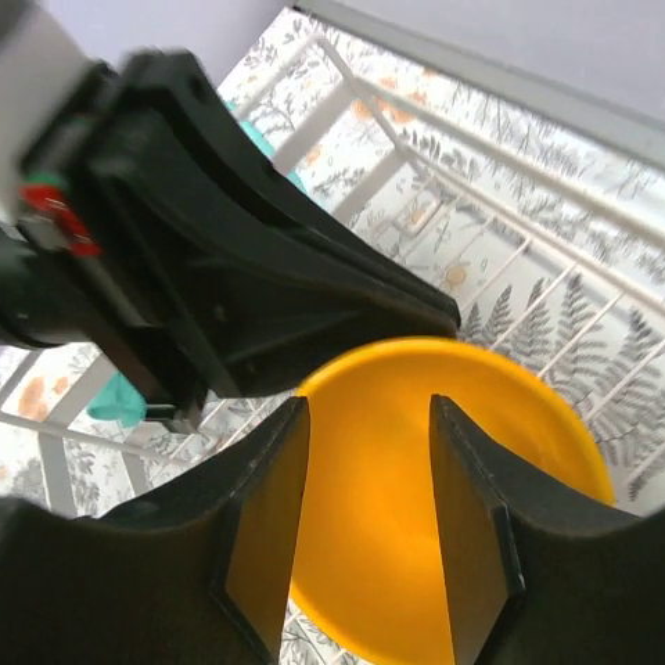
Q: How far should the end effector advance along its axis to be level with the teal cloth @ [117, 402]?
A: I'd say 0.140 metres.
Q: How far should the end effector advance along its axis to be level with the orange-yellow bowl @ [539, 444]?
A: I'd say 0.007 metres.
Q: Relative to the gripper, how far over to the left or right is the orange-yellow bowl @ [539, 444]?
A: Probably 0.056 metres to the right.
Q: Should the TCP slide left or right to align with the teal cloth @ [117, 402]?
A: I'm going with left.
